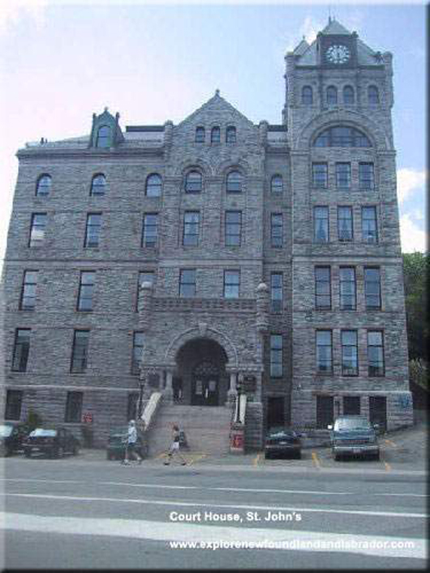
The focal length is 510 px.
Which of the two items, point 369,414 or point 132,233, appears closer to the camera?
point 369,414

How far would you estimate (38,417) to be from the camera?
106 ft

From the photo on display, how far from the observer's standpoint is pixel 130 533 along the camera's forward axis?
7230mm

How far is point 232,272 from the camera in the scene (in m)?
33.8

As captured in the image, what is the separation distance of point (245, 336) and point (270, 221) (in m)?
9.54

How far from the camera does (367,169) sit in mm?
34719

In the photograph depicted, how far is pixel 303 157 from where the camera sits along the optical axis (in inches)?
1383

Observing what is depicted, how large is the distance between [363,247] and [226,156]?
37.1 ft

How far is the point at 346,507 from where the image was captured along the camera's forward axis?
33.1 feet

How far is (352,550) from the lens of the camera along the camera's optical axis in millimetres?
6152

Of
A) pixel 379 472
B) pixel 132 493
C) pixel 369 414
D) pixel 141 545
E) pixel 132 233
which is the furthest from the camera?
pixel 132 233

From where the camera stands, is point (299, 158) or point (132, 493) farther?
point (299, 158)

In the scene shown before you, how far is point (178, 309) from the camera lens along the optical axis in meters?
30.5

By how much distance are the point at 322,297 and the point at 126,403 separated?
14.1 metres

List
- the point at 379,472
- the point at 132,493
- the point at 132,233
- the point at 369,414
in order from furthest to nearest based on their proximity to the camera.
the point at 132,233, the point at 369,414, the point at 379,472, the point at 132,493

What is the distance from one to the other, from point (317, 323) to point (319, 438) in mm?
6853

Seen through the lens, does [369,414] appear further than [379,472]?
Yes

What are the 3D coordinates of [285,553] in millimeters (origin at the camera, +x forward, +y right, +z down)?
(6516, 899, 3382)

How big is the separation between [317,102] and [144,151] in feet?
41.7

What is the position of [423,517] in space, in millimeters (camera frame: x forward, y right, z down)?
(9023, 3651, 4057)

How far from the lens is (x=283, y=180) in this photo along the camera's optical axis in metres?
35.9

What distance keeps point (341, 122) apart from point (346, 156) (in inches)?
102

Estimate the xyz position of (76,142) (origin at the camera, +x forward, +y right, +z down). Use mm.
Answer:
(39969, -10750, -11223)
